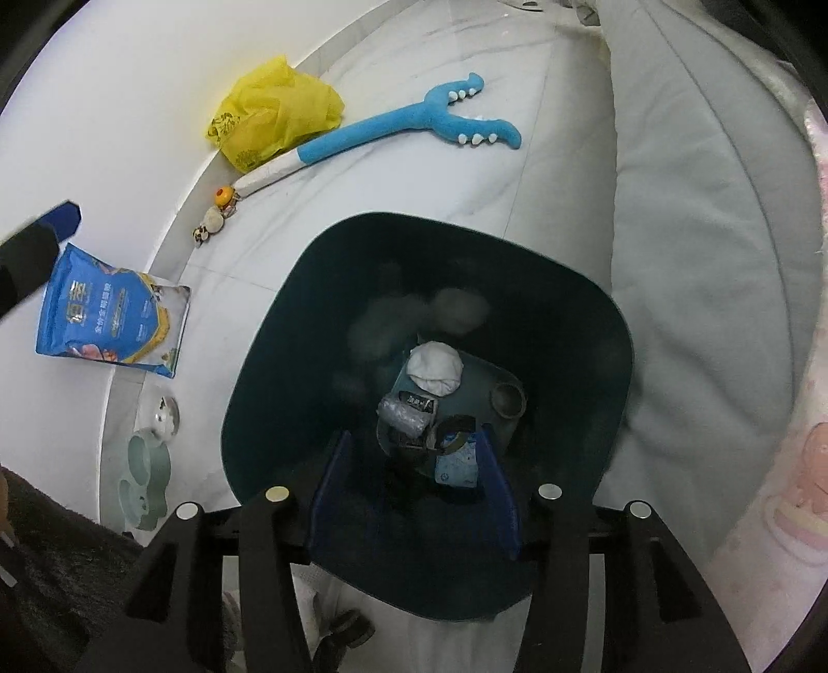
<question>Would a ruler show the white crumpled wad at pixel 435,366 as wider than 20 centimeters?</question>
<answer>No.</answer>
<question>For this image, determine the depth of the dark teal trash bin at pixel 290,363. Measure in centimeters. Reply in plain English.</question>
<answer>The dark teal trash bin at pixel 290,363 appears at a camera distance of 23.0 centimeters.</answer>
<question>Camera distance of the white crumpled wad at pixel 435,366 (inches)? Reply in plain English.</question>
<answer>In this image, the depth of the white crumpled wad at pixel 435,366 is roughly 16.5 inches.</answer>
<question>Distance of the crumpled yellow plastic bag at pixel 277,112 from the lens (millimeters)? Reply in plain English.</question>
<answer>The crumpled yellow plastic bag at pixel 277,112 lies at roughly 504 millimeters from the camera.</answer>
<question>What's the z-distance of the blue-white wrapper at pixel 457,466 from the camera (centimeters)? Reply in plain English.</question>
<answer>The depth of the blue-white wrapper at pixel 457,466 is 39.6 centimeters.</answer>
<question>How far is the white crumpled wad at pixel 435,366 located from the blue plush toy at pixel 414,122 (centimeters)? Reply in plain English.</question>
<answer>A string stretched from the white crumpled wad at pixel 435,366 to the blue plush toy at pixel 414,122 would measure 51.3 centimeters.</answer>
